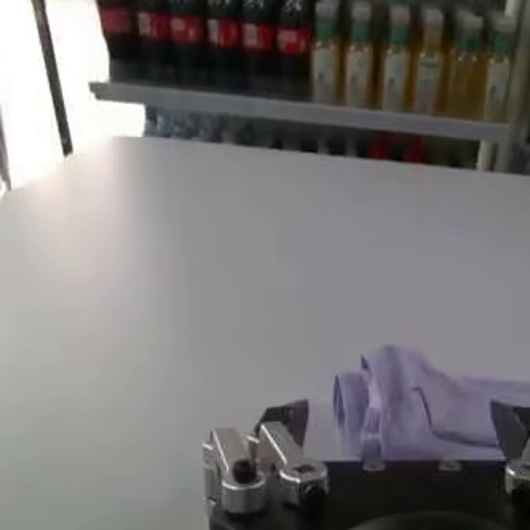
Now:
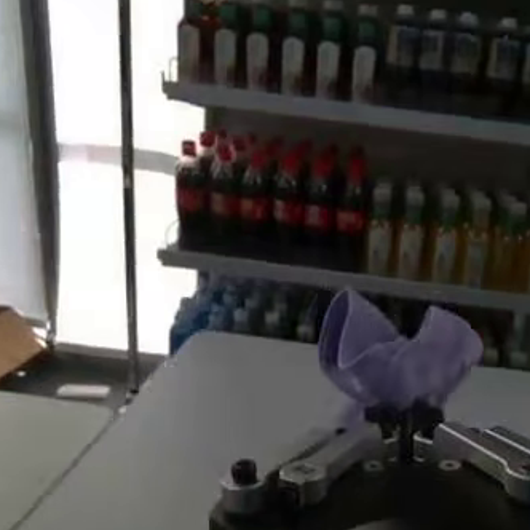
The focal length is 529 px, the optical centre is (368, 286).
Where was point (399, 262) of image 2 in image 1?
[347, 88]
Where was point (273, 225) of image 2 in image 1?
[209, 49]
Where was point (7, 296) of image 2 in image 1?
out of view
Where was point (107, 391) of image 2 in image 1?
hidden
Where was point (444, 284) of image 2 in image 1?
[395, 112]
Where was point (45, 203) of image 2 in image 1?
out of view
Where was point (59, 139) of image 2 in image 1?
out of view
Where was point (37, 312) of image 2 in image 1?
out of view
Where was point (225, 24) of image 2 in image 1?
out of view
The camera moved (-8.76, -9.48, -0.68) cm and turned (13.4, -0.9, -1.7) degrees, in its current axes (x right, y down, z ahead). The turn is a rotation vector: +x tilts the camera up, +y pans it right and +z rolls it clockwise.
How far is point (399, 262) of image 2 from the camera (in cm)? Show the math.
Match in image 1: (347, 88)
Lens distortion: small
With the camera's turn undone = (347, 88) rotated by (-13.4, 0.9, 1.7) degrees = (360, 220)
Parallax in y = 220 − 262 = -42 px
Pixels from centre = 220 − 286 = -66 px
Depth = (focal length × move down − pixels from centre × move ahead) ÷ parallax = (529 × (-9.48) − (-66) × (-0.68)) ÷ (-42) = (-5014.92 − 44.88) ÷ (-42) = -5059.8 ÷ (-42) = 120.5 cm
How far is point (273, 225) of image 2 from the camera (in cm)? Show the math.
Match in image 1: (209, 49)
Lens distortion: small
With the camera's turn undone = (209, 49) rotated by (-13.4, 0.9, 1.7) degrees = (234, 182)
Parallax in y = 182 − 225 = -43 px
Pixels from centre = 182 − 286 = -104 px
Depth = (focal length × move down − pixels from centre × move ahead) ÷ parallax = (529 × (-9.48) − (-104) × (-0.68)) ÷ (-43) = (-5014.92 − 70.72) ÷ (-43) = -5085.64 ÷ (-43) = 118.3 cm
